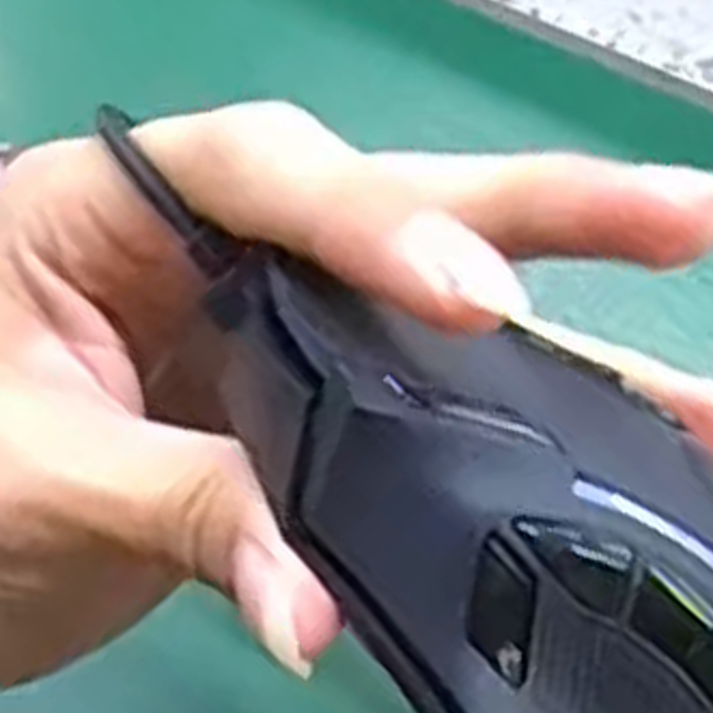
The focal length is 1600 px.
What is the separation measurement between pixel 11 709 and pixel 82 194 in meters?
0.166

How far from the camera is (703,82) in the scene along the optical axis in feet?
1.686

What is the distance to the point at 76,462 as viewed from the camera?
0.216 meters

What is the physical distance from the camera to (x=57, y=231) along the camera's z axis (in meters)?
0.227

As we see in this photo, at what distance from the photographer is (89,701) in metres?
0.356

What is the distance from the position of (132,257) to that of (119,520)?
3.8 centimetres

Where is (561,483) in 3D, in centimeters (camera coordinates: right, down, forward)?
(2.4, 1.5, 18.6)

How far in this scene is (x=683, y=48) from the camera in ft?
1.716

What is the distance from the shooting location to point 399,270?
0.180m

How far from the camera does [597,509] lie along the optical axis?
0.610 feet

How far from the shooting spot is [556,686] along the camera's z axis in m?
0.186

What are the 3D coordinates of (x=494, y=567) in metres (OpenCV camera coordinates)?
(0.016, 0.024, 0.183)

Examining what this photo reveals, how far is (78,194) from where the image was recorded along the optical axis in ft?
0.738

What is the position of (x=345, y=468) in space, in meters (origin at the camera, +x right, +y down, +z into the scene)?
(-0.001, 0.013, 0.185)
